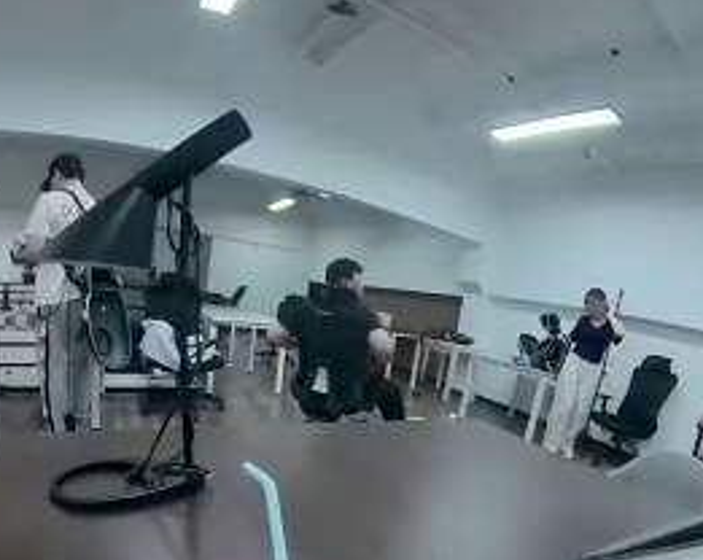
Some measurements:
measured depth of pixel x=669, y=351 (m):
3.1
pixel x=146, y=359 depth from viewpoint (m):
2.8
pixel x=364, y=68 distance from viewpoint (m):
4.0
direct distance pixel x=696, y=335–pixel x=669, y=351 (m):
0.3
distance camera to pixel x=321, y=79 (m):
4.0
